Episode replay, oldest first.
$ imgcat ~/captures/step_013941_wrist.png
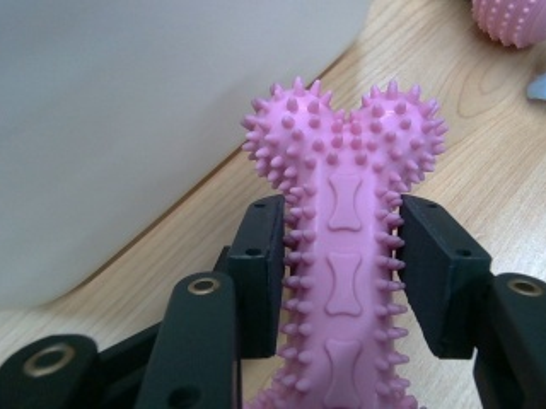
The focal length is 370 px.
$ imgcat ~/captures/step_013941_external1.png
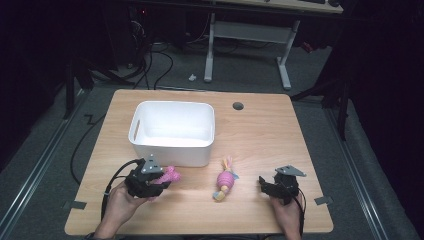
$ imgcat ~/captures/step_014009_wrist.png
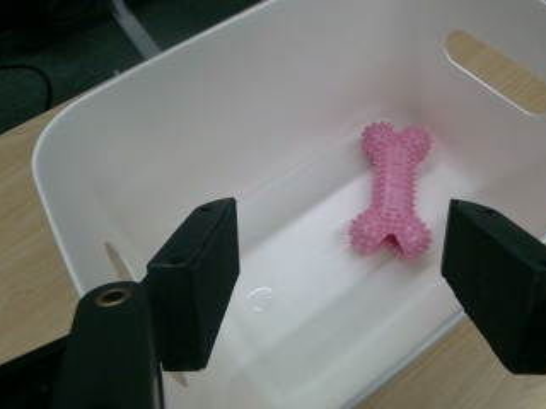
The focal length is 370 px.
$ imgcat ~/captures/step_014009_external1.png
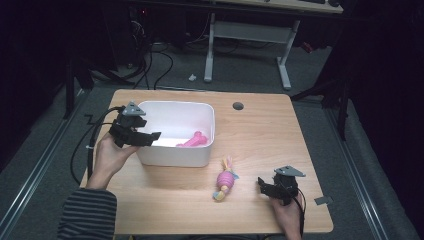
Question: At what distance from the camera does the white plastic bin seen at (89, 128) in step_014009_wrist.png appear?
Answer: 193 mm

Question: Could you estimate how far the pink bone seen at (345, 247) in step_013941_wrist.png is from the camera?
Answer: 76 mm

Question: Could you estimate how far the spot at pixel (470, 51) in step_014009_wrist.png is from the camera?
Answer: 376 mm

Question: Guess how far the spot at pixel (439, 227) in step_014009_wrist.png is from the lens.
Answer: 282 mm

